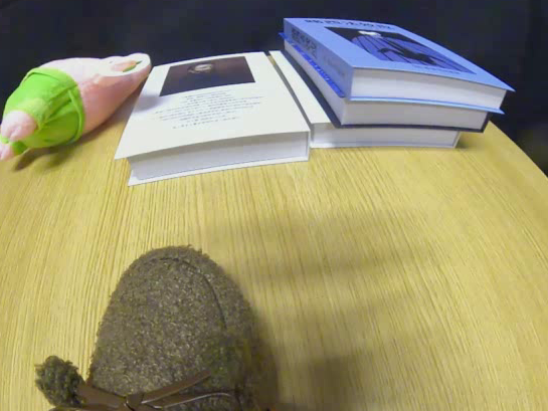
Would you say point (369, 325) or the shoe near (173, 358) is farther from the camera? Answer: point (369, 325)
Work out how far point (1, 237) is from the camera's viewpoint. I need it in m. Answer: 0.258 m
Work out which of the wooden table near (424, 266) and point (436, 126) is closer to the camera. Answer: the wooden table near (424, 266)
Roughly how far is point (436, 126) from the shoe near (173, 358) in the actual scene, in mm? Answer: 319 mm
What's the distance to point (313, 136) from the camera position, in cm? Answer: 30.7 cm
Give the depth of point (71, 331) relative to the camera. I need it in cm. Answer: 18.5 cm
